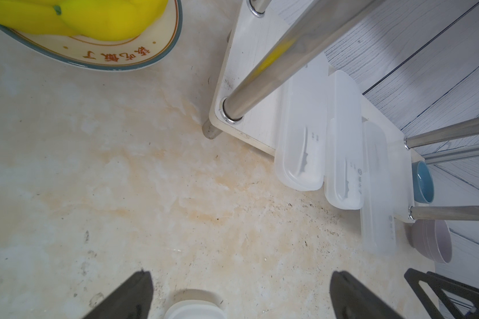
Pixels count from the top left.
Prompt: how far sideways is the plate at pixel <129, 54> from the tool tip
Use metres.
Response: 0.120 metres to the left

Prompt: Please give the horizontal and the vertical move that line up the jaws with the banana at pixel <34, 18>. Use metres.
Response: 0.162 metres to the left / 0.118 metres up

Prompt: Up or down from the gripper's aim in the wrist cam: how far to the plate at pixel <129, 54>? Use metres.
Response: 0.096 metres up

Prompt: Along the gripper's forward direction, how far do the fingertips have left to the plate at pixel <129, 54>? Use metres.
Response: approximately 0.188 metres

